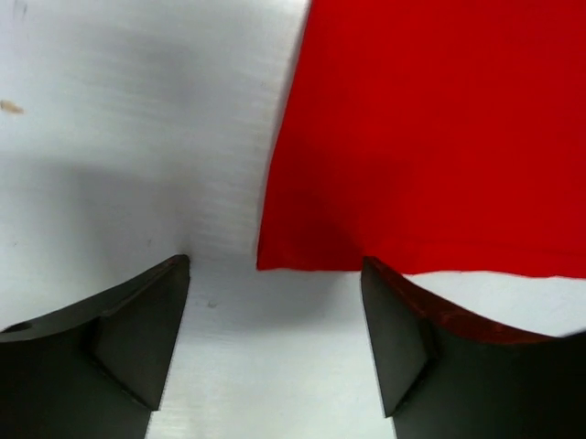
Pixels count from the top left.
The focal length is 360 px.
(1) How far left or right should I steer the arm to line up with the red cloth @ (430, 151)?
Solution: right by 0.060 m
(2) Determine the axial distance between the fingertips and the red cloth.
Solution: roughly 0.026 m
